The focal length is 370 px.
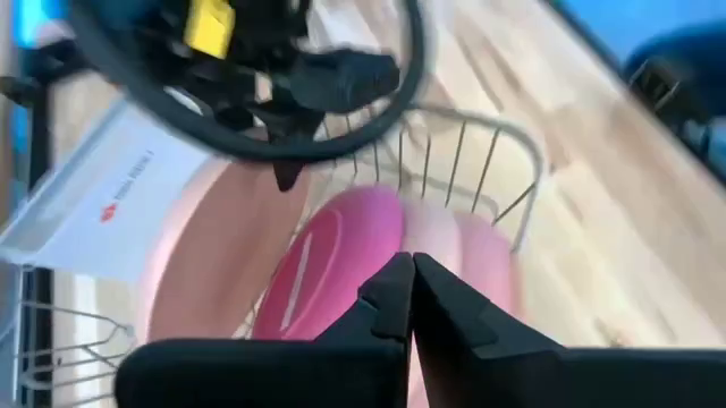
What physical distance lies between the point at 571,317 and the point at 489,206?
0.435 ft

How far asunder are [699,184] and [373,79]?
0.41 meters

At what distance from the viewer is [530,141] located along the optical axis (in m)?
0.44

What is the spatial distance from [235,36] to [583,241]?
0.37m

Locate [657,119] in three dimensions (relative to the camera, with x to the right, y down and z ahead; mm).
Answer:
(344, -104, 429)

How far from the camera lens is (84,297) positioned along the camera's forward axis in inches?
16.45

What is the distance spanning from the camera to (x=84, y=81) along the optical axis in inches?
22.37

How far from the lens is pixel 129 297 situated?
0.41 metres

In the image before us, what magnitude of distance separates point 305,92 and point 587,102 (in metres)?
0.42

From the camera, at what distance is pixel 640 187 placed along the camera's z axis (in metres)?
0.40

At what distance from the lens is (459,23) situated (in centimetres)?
52.8

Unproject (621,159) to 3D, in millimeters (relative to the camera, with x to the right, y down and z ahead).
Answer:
(288, -54, 411)

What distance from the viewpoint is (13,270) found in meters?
0.44

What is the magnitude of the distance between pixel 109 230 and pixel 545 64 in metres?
0.54

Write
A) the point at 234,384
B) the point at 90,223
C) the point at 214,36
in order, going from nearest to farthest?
the point at 234,384 < the point at 214,36 < the point at 90,223

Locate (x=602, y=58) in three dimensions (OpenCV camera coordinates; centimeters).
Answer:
(31.0, -19.6, 47.7)

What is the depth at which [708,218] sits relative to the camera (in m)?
0.37

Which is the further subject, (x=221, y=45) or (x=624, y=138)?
(x=624, y=138)

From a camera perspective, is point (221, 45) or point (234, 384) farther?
point (221, 45)

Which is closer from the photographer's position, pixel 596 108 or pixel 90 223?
pixel 90 223

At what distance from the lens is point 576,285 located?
356mm

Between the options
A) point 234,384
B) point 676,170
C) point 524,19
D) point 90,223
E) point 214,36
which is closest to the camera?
point 234,384
